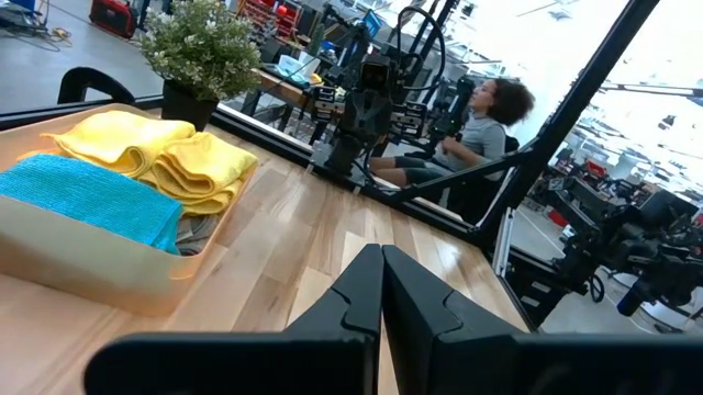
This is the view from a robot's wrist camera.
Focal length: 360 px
The depth at pixel <316, 241> is 49.4 cm.
The distance from the camera to pixel <629, 92> is 395.2 cm.
Comparing how far pixel <28, 110> and pixel <129, 25> are from the camera, the nearer is pixel <28, 110>.
The distance between the lens and pixel <435, 195> is 85.5 cm.
Pixel <225, 172> has a depth from the camera of 36.7 cm.
